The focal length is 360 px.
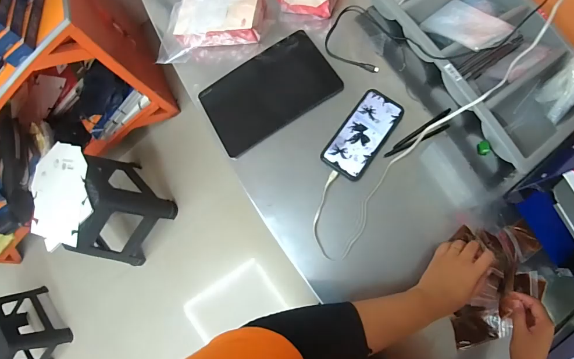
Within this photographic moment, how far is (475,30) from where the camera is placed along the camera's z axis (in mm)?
517

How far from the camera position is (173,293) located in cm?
172.8

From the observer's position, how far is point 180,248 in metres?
1.644

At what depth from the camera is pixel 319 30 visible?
720 mm

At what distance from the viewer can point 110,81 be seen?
145.2 cm

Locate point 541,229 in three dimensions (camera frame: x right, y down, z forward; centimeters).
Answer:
(43.5, 9.2, 49.8)

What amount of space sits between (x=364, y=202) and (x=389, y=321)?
0.225 metres

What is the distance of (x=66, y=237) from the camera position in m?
1.074

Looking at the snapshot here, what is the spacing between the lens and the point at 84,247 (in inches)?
44.72

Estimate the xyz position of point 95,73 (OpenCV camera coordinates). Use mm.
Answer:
(-927, -477, 1460)

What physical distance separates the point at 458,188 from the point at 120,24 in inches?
73.64

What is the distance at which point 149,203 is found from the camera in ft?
4.600

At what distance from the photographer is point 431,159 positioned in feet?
5.835

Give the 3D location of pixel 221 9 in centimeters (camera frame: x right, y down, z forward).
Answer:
(-14.2, -33.3, 64.7)

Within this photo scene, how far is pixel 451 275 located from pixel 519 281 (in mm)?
187
